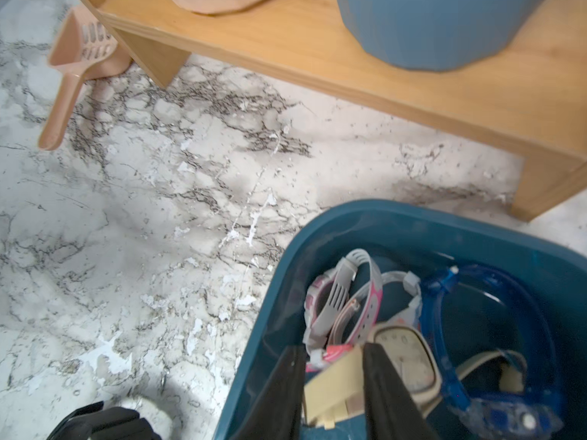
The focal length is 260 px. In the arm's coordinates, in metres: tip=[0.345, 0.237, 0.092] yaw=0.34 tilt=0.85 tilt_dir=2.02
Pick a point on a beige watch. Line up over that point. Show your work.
Beige watch: pixel (414, 360)
Spot straight below the gripper: (337, 350)
Error right in the image ≈ 0.039 m
Error up in the image ≈ -0.003 m
Image right, in the arm's axes = (cos(yaw), sin(yaw)) = (cos(0.34), sin(0.34)) = (0.943, 0.333)
Image up, in the arm's axes = (-sin(yaw), cos(yaw)) = (-0.333, 0.943)
Move = error right × image right + error up × image up = 0.039 × (0.943, 0.333) + (-0.003) × (-0.333, 0.943) = (0.038, 0.010) m
New position = tip + move = (0.345, 0.237) + (0.038, 0.010) = (0.383, 0.247) m
Length of the move = √(0.038² + 0.010²) = 0.039 m
Lined up before moving (within 0.02 m)? 0.039 ≥ 0.02, so no
